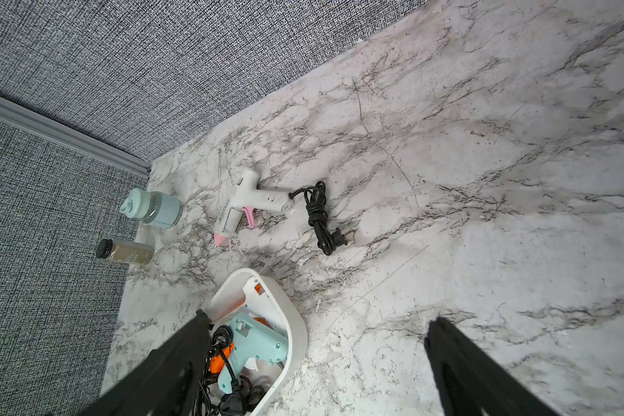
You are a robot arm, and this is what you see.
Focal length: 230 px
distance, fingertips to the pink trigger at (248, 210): 38.9 centimeters
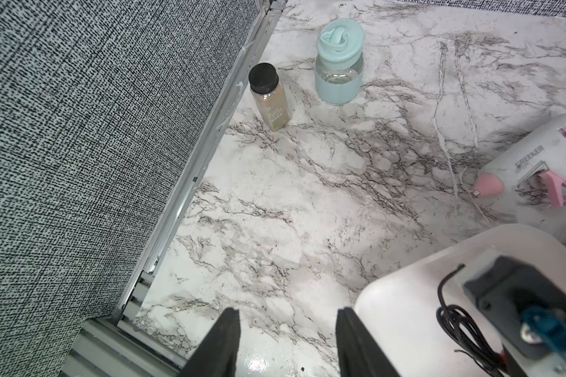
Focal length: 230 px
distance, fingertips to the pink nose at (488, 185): 35.7 centimeters
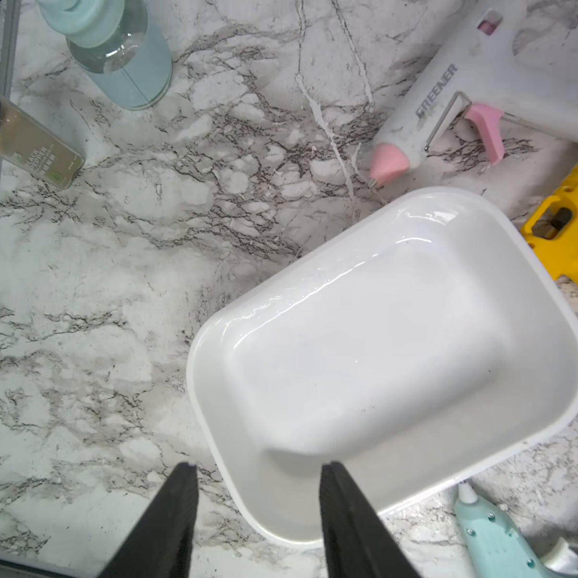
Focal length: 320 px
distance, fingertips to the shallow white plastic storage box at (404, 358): 20.6 centimeters
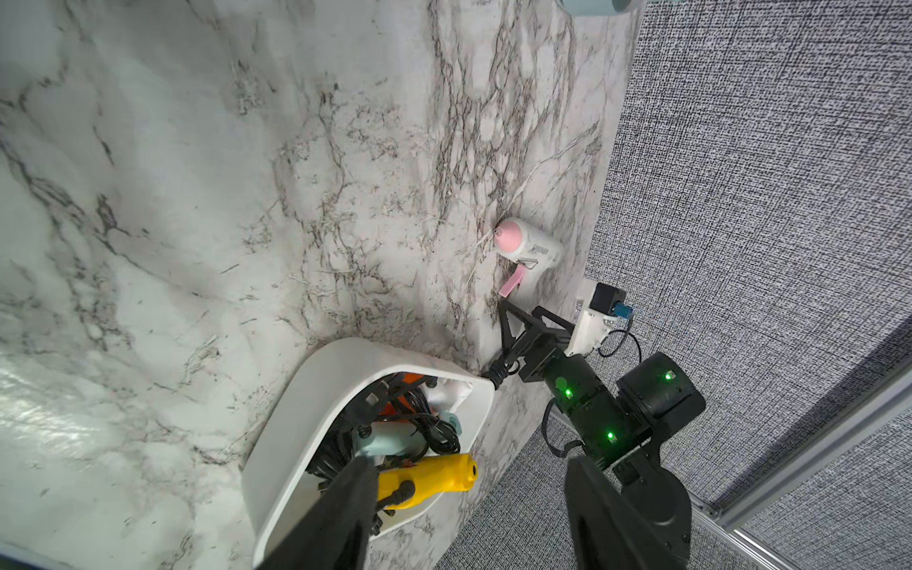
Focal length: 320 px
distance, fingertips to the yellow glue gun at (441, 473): 19.1 centimeters
